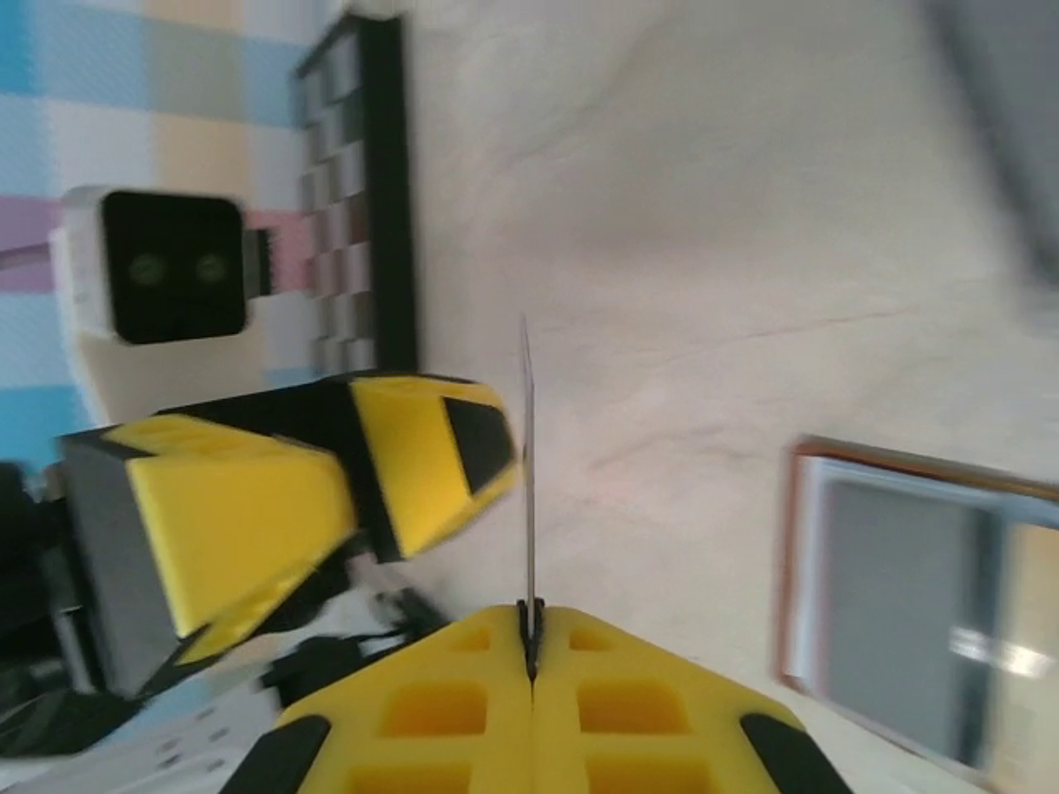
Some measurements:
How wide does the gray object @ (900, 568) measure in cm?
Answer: roughly 4.6 cm
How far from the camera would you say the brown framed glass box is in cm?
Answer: Its depth is about 21.4 cm.
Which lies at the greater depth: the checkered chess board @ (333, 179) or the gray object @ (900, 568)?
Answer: The checkered chess board is the farther one.
